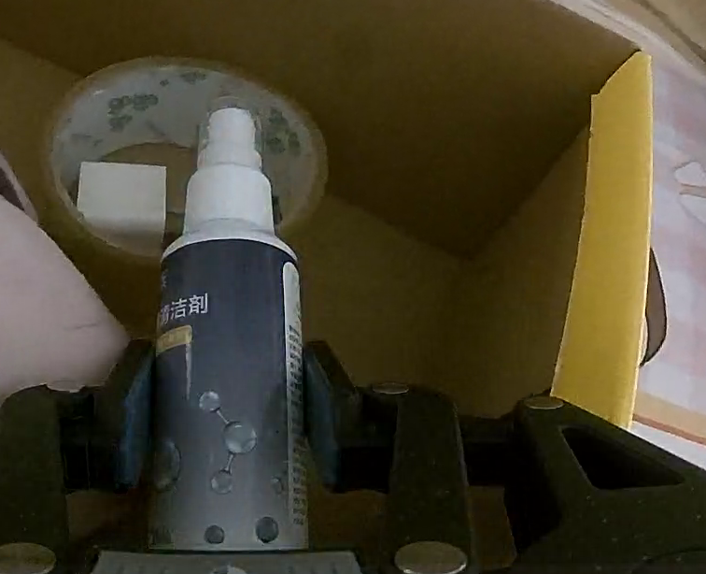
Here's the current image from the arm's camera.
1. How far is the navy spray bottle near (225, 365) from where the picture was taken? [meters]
~0.123 m.
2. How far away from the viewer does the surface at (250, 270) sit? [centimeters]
~13.3 cm.
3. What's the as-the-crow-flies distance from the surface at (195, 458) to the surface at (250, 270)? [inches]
~1.5 in.
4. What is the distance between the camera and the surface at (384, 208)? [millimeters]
~258 mm.
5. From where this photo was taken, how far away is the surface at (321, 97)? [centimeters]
~22.3 cm.
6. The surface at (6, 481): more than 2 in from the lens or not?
Yes.
